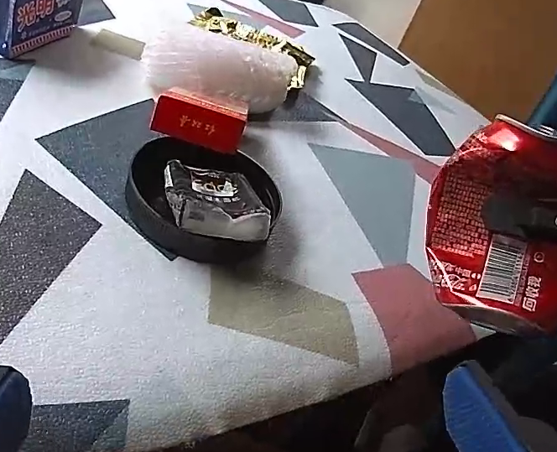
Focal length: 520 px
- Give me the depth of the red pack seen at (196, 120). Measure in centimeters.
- 30.6 centimeters
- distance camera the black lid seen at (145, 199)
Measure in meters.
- 0.290 meters
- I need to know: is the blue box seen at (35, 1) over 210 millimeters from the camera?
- yes
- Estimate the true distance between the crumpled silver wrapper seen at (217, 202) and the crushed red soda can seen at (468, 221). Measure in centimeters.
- 13.4 centimeters
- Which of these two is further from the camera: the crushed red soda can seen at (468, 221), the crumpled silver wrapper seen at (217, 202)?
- the crumpled silver wrapper
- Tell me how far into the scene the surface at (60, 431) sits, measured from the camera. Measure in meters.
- 0.185 meters
